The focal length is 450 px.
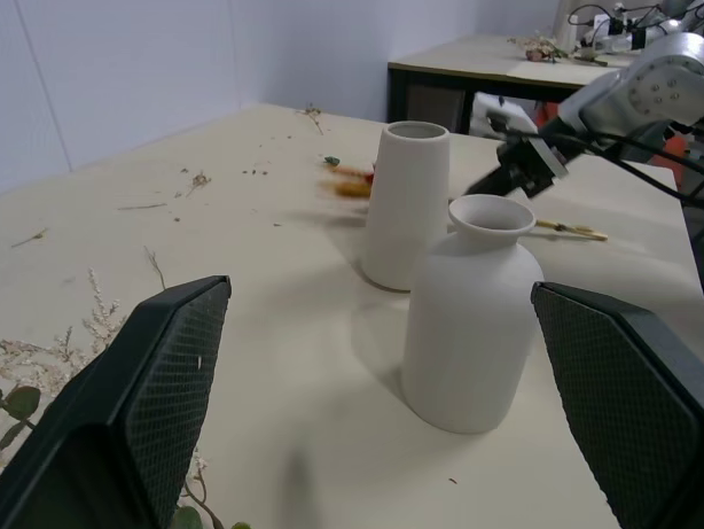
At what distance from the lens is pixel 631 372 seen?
0.225 feet

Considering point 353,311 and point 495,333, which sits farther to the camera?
point 353,311

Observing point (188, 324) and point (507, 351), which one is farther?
point (507, 351)

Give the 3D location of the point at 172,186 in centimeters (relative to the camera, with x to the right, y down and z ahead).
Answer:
(-24.3, -10.6, 61.0)

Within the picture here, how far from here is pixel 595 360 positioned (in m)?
0.08

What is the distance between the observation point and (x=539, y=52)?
1334 millimetres

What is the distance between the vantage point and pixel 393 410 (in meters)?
0.30

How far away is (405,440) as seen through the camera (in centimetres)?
27.8

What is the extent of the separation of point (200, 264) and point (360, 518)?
292 millimetres

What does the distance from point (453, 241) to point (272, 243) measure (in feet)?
0.88

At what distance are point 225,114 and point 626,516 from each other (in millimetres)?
893

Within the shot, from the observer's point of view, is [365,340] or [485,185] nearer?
[365,340]

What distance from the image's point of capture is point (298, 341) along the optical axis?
35.3cm

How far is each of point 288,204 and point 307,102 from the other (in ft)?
1.80

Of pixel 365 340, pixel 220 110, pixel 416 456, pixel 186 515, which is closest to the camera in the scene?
pixel 186 515

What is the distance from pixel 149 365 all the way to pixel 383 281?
34.6cm

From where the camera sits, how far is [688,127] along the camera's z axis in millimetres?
382

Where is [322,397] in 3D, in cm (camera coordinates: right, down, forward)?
(-2.0, 9.0, 30.6)

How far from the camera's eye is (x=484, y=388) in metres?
0.26

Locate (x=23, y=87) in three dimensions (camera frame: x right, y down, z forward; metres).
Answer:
(-0.417, -0.225, 0.566)

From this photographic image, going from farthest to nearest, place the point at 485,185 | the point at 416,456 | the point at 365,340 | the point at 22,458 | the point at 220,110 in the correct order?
the point at 220,110 → the point at 485,185 → the point at 365,340 → the point at 416,456 → the point at 22,458

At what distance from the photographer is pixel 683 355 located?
2.60 inches

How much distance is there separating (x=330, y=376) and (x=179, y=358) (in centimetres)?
25.8
